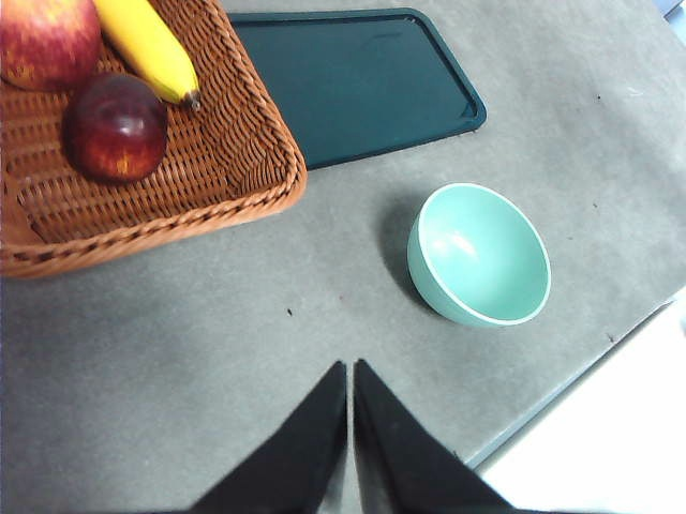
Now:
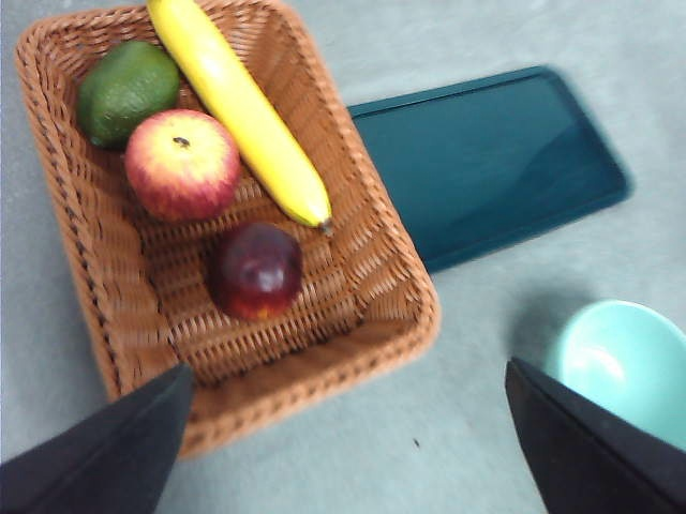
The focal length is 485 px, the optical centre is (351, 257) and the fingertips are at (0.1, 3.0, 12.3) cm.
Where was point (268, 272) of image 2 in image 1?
[127, 115]
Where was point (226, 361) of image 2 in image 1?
[85, 224]
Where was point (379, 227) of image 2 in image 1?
[248, 99]
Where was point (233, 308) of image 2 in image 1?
[88, 156]
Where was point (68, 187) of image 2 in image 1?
out of view
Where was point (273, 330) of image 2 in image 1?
[138, 200]
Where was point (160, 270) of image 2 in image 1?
[10, 134]
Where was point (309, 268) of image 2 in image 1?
[178, 147]
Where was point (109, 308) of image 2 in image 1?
out of view
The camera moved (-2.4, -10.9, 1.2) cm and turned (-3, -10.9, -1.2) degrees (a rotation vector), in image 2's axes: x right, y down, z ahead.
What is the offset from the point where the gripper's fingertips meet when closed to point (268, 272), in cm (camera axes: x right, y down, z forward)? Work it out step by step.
Same point in image 1: (127, 115)
Lens distortion: small
Corrected for the turn = (127, 115) rotated by (3, 10.9, 1.2) degrees = (231, 94)
Parallax in y = 94 - 272 = -178 px
Pixels from centre = 94 - 257 = -163 px
Depth = (focal length * move down - pixels from centre * move ahead) / parallax = (485 * (-10.9) - (-163) * 1.2) / (-178) = (-5286.5 - (-195.6)) / (-178) = -5090.9 / (-178) = 28.6 cm
Right of the camera = (x - centre x) * depth / focal length = (268 - 351) * 28.6 / 485 = -4.9 cm
Down from the camera = (y - centre y) * depth / focal length = (272 - 257) * 28.6 / 485 = 0.9 cm
From the fingertips = (right, down, depth) - fingertips = (-4.9, 0.9, 28.6) - (0.1, 3.0, 12.3) = (-5.0, -2.1, 16.3) cm
Would the fingertips close on that exact spot? no
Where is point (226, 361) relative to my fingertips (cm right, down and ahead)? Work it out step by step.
Same point in image 1: (85, 224)
Lens distortion: small
Corrected for the turn = (85, 224) rotated by (3, 10.9, 1.2) degrees = (195, 198)
Parallax in y = 198 - 361 = -163 px
Pixels from centre = 198 - 257 = -59 px
Depth = (focal length * move down - pixels from centre * move ahead) / parallax = (485 * (-10.9) - (-59) * 1.2) / (-163) = (-5286.5 - (-70.8)) / (-163) = -5215.7 / (-163) = 32.0 cm
Right of the camera = (x - centre x) * depth / focal length = (226 - 351) * 32.0 / 485 = -8.2 cm
Down from the camera = (y - centre y) * depth / focal length = (361 - 257) * 32.0 / 485 = 6.9 cm
From the fingertips = (right, down, depth) - fingertips = (-8.2, 6.9, 32.0) - (0.1, 3.0, 12.3) = (-8.3, 3.9, 19.7) cm
Would the fingertips close on that exact spot? no
